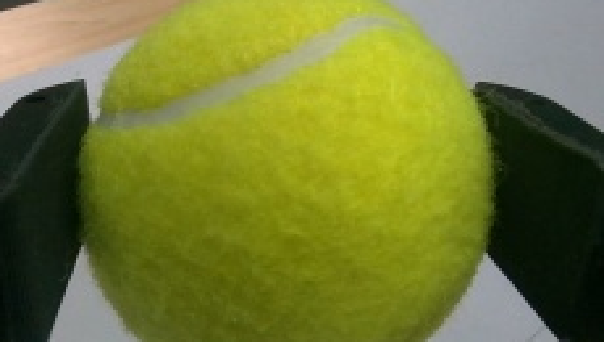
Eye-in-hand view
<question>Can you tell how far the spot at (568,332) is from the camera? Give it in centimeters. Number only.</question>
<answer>8.6</answer>
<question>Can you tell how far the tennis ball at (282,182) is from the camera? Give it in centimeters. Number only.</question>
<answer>6.1</answer>
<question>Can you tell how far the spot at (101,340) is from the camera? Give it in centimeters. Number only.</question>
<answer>24.8</answer>
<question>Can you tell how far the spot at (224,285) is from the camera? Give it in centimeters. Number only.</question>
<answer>6.5</answer>
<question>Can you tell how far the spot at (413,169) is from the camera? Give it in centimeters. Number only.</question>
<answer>6.6</answer>
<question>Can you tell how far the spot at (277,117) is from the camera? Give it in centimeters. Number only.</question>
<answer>6.2</answer>
